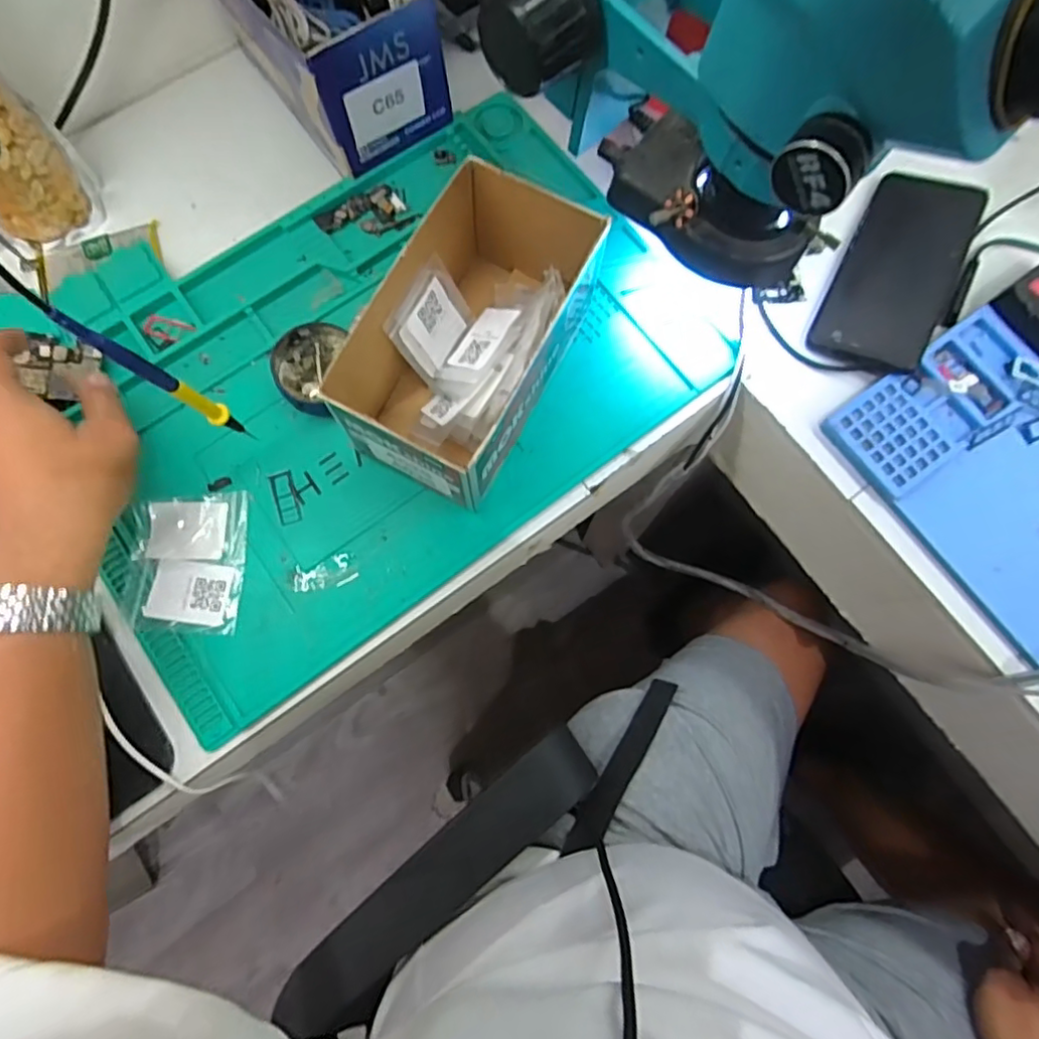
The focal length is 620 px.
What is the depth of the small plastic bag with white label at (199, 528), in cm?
41.3
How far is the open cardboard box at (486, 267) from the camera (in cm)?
40.0
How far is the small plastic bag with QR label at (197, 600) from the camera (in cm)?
40.1
